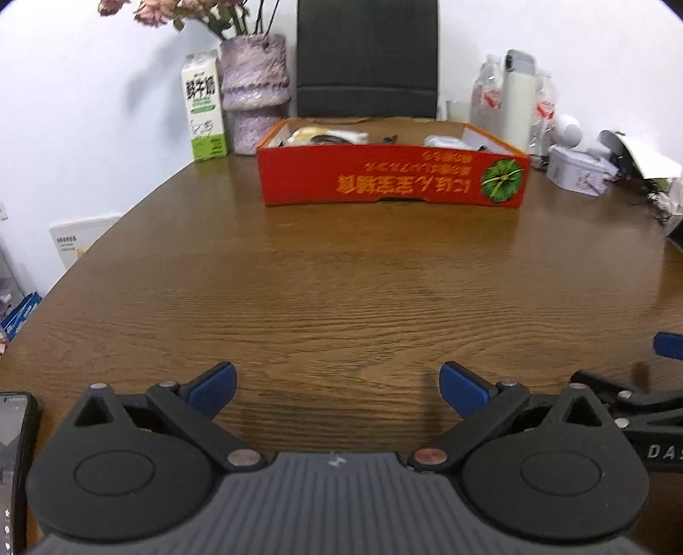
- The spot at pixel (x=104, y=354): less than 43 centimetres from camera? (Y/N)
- Y.
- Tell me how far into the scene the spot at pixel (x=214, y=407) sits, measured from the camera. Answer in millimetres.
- It's about 113 millimetres away.
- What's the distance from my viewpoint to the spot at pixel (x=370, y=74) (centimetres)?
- The camera is 45.9 centimetres from the spot at pixel (x=370, y=74).
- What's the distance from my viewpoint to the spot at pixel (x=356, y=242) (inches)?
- Approximately 11.1 inches.
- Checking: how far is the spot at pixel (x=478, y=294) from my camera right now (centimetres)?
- Depth: 22.2 centimetres.
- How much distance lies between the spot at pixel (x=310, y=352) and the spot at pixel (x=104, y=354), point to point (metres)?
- Just about 0.151 metres.
